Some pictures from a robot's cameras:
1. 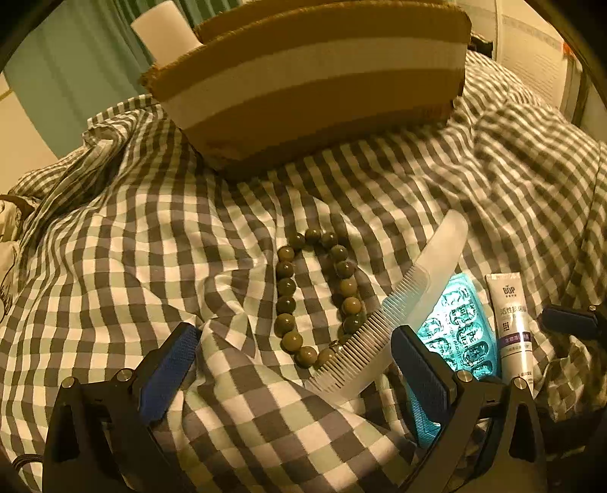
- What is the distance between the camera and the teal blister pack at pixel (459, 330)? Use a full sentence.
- The teal blister pack at pixel (459, 330) lies at roughly 113 mm from the camera.
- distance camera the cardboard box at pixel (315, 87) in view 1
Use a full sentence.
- The distance between the lens and the cardboard box at pixel (315, 87) in view 1 is 136 mm.
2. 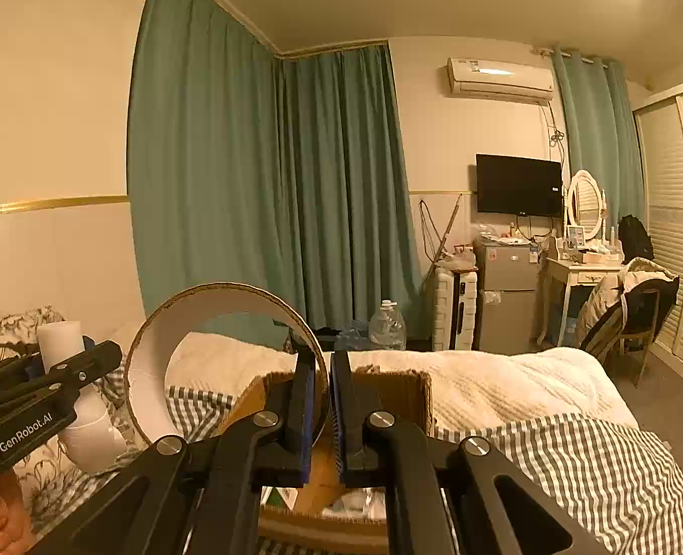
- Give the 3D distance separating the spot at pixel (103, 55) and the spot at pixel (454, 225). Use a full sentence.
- As the crow flies, the spot at pixel (103, 55) to the spot at pixel (454, 225) is 2310 mm.
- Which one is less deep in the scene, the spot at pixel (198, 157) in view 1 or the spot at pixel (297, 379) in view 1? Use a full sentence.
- Checking the spot at pixel (198, 157) in view 1 against the spot at pixel (297, 379) in view 1, the one with less depth is the spot at pixel (297, 379) in view 1.
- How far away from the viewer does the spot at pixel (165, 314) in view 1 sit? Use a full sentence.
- The camera sees the spot at pixel (165, 314) in view 1 at a depth of 105 mm.
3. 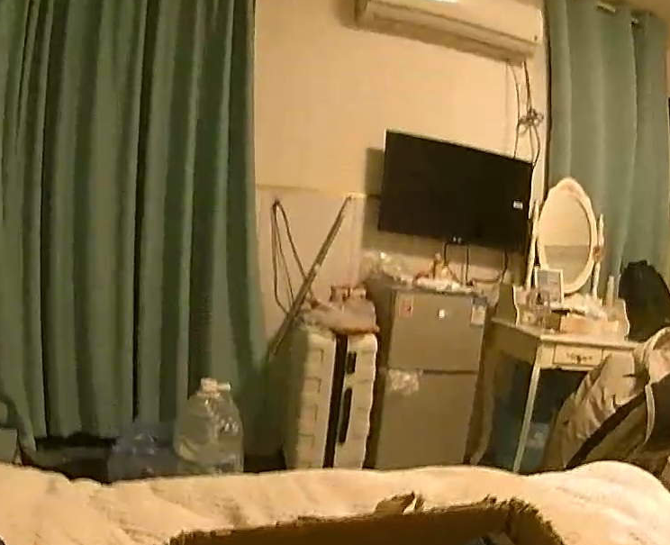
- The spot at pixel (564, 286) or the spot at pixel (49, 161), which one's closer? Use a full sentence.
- From the camera's viewpoint, the closer of the spot at pixel (49, 161) and the spot at pixel (564, 286) is the spot at pixel (49, 161).
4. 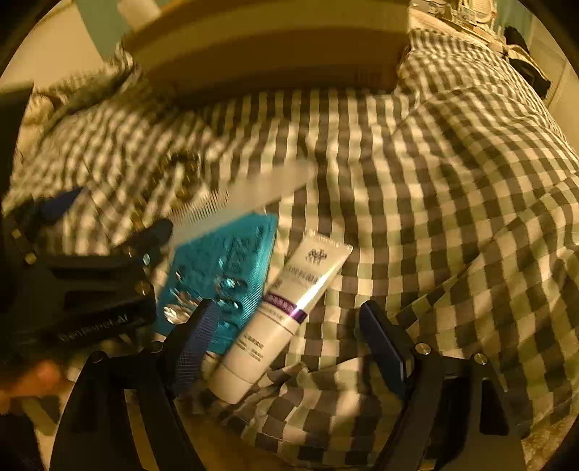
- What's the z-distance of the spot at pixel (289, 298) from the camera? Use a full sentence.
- The distance from the camera to the spot at pixel (289, 298) is 120 mm.
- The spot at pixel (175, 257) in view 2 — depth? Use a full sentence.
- The camera sees the spot at pixel (175, 257) in view 2 at a depth of 1166 mm.
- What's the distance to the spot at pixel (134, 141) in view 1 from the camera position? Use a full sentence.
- The spot at pixel (134, 141) in view 1 is at a depth of 217 mm.
